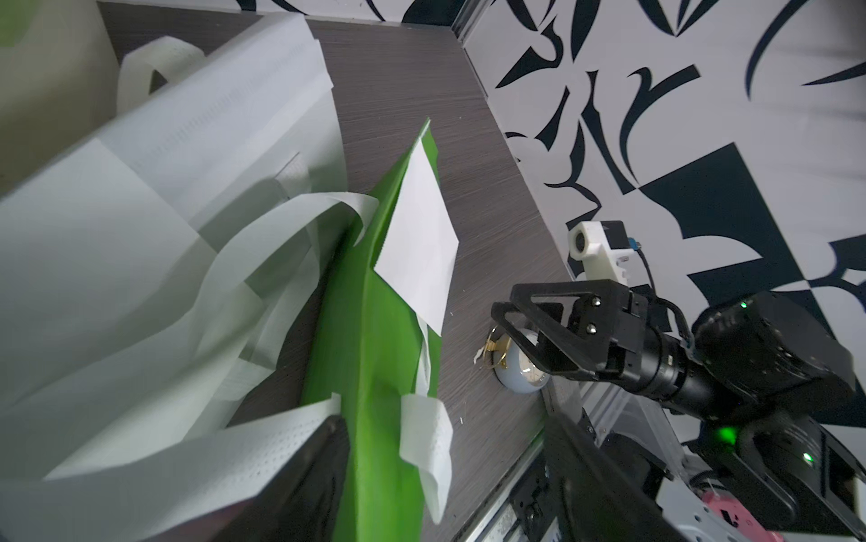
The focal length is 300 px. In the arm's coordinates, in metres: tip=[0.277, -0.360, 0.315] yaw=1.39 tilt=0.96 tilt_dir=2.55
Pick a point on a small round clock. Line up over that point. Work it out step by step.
Small round clock: at (521, 370)
Where the gripper would land: (379, 418)
Offset right in the image ≈ 0.277 m
Offset up in the image ≈ 0.036 m
Image right, in the arm's axes = (cos(yaw), sin(yaw)) = (cos(1.39), sin(1.39)) = (0.180, 0.984)
Image up, in the arm's axes = (-sin(yaw), cos(yaw)) = (-0.984, 0.180)
Move = offset right × image right + offset up × image up = 0.277 × (0.180, 0.984) + 0.036 × (-0.984, 0.180) = (0.014, 0.279) m
Target = tip + move = (0.277, -0.360) + (0.014, 0.279) = (0.291, -0.081) m
Distance to move = √(0.014² + 0.279²) = 0.279 m
Lined up already (within 0.02 m)? 0.279 ≥ 0.02, so no
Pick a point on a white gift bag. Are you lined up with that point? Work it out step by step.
White gift bag: at (116, 234)
Where the gripper would land: (379, 418)
Offset right in the image ≈ -0.104 m
Offset up in the image ≈ 0.058 m
Image right, in the arm's axes = (cos(yaw), sin(yaw)) = (cos(1.39), sin(1.39)) = (0.180, 0.984)
Image up, in the arm's axes = (-sin(yaw), cos(yaw)) = (-0.984, 0.180)
Move = offset right × image right + offset up × image up = -0.104 × (0.180, 0.984) + 0.058 × (-0.984, 0.180) = (-0.076, -0.092) m
Target = tip + move = (0.277, -0.360) + (-0.076, -0.092) = (0.201, -0.452) m
Distance to move = √((-0.076)² + (-0.092)²) = 0.119 m
Lined up (within 0.02 m)? 0.119 ≥ 0.02, so no
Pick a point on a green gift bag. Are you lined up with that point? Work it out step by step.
Green gift bag: at (370, 328)
Where the gripper would land: (379, 418)
Offset right in the image ≈ -0.008 m
Offset up in the image ≈ 0.038 m
Image right, in the arm's axes = (cos(yaw), sin(yaw)) = (cos(1.39), sin(1.39)) = (0.180, 0.984)
Image up, in the arm's axes = (-sin(yaw), cos(yaw)) = (-0.984, 0.180)
Move = offset right × image right + offset up × image up = -0.008 × (0.180, 0.984) + 0.038 × (-0.984, 0.180) = (-0.039, -0.001) m
Target = tip + move = (0.277, -0.360) + (-0.039, -0.001) = (0.238, -0.361) m
Distance to move = √((-0.039)² + (-0.001)²) = 0.039 m
Lined up (within 0.02 m)? 0.039 ≥ 0.02, so no
